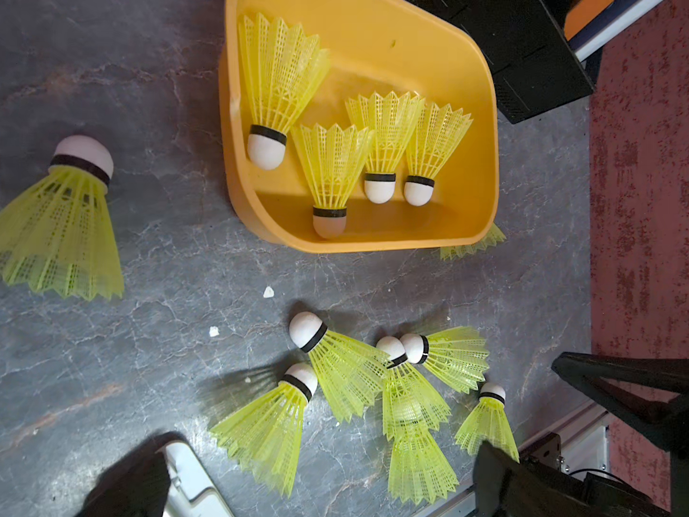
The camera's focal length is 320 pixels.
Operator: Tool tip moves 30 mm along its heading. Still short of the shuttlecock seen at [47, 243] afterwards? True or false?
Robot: true
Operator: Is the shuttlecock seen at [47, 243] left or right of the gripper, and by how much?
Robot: 11.8 cm to the left
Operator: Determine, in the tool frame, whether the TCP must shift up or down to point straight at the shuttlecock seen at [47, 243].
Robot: up
